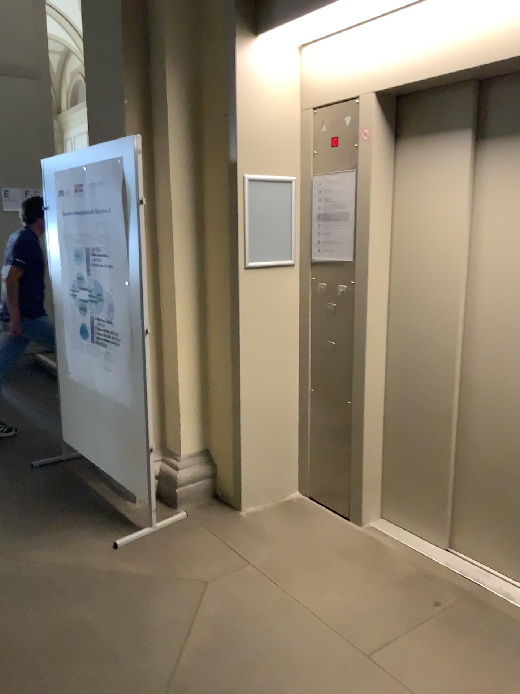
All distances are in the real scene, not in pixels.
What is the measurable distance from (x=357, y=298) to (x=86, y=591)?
1792 mm

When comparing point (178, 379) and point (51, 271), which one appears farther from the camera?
point (51, 271)

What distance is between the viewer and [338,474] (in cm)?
308

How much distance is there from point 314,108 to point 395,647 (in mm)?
2424

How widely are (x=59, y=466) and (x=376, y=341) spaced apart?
2232mm

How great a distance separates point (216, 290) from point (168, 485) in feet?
3.57

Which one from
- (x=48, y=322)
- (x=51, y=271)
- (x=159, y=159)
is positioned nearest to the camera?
(x=159, y=159)

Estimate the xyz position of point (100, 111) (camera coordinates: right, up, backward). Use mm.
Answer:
(-900, 1306, -3240)

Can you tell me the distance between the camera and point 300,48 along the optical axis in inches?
112

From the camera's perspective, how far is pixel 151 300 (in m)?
3.22

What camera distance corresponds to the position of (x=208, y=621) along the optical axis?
2283mm

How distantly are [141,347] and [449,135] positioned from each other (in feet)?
5.66

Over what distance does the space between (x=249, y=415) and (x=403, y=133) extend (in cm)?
159

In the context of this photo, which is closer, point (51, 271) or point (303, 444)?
point (303, 444)

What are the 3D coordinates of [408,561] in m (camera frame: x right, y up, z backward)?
(0.69, -1.00, -2.68)

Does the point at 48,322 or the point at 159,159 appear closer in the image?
the point at 159,159

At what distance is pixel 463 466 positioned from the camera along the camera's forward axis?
2660 mm

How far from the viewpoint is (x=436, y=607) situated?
2.36 metres

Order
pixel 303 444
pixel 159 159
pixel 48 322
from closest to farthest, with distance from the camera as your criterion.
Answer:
1. pixel 159 159
2. pixel 303 444
3. pixel 48 322

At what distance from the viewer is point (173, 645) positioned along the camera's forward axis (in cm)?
215

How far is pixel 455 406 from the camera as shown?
262 cm

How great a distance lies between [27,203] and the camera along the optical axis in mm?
4227

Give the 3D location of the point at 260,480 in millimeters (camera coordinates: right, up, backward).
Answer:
(-6, -750, -3223)
